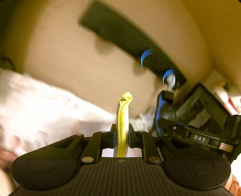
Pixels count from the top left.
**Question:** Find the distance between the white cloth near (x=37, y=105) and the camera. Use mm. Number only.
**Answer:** 240

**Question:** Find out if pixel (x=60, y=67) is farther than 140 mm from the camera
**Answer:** Yes

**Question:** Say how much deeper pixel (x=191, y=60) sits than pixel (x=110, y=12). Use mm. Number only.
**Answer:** 170

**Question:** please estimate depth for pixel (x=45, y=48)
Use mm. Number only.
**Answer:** 223

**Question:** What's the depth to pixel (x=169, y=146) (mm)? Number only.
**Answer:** 70

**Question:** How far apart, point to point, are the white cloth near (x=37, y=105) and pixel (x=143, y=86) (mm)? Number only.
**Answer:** 359

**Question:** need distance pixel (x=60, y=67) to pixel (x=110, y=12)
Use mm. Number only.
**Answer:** 199

